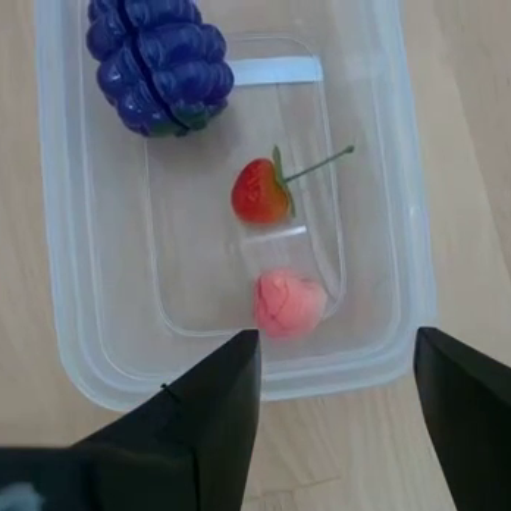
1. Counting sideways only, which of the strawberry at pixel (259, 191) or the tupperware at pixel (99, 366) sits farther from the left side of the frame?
the strawberry
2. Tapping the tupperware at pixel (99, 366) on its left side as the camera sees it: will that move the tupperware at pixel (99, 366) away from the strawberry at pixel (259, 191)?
no
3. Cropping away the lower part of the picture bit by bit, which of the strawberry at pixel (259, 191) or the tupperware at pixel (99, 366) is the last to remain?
the strawberry
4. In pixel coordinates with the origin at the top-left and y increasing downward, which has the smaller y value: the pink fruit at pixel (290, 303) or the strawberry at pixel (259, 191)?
the strawberry
